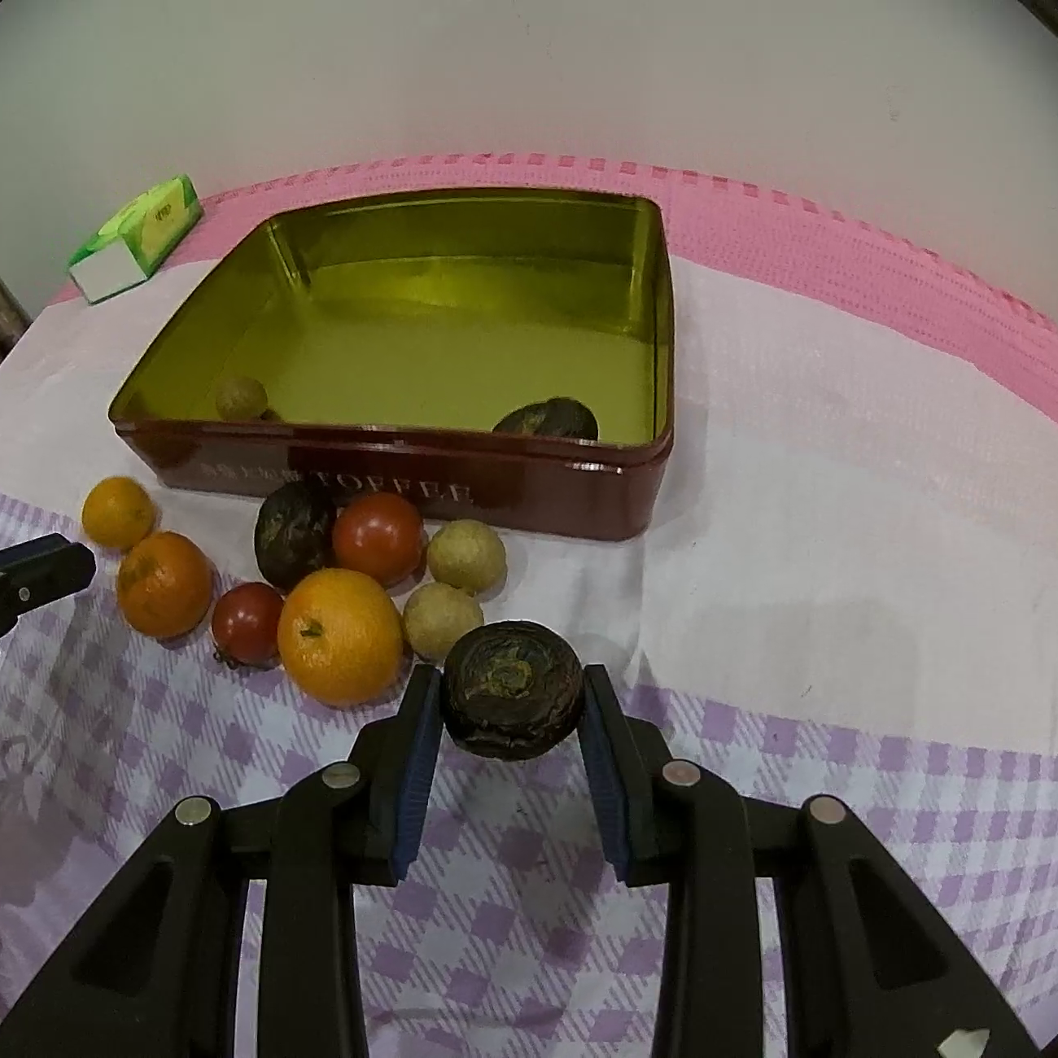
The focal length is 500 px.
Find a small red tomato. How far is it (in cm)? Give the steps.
Location: (377, 531)
Edge pixels: (338, 516), (422, 554)
Size in the image = √((422 - 338)² + (554 - 516)²) = 92 px
Actual size ≈ 3.1 cm
Distance from the camera = focal length · actual size / size in the image = 500 · 3.1 / 92 = 16.8 cm
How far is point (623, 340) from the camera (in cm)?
22.0
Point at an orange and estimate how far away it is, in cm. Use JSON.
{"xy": [340, 626], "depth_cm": 13.6}
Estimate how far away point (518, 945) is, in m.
0.118
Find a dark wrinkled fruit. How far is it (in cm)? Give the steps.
Location: (512, 677)
Edge pixels: (445, 690), (580, 690)
Size in the image = 580 - 445 = 135 px
Actual size ≈ 3.0 cm
Distance from the camera = focal length · actual size / size in the image = 500 · 3.0 / 135 = 11.1 cm
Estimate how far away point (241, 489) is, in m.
0.190
